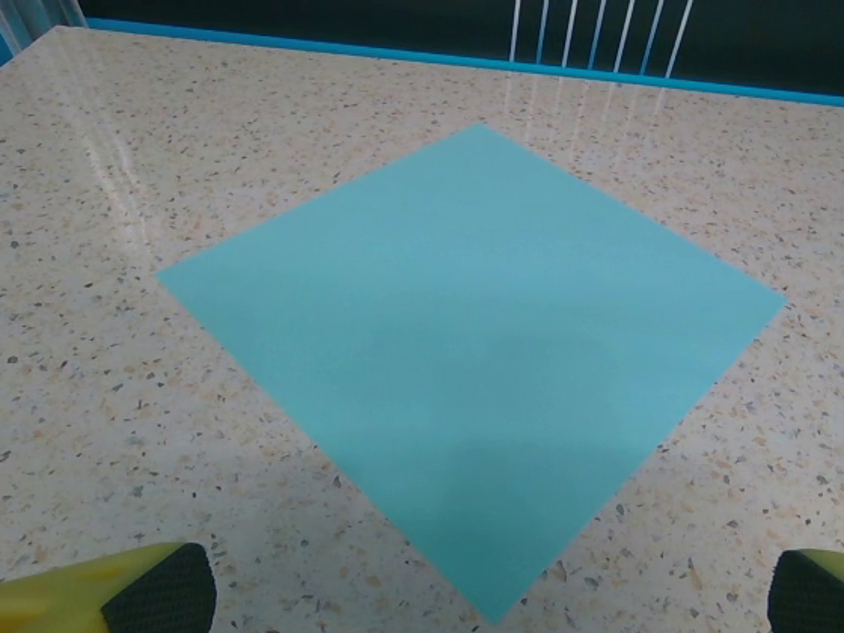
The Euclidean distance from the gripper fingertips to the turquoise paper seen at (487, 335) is fourteen centimetres.
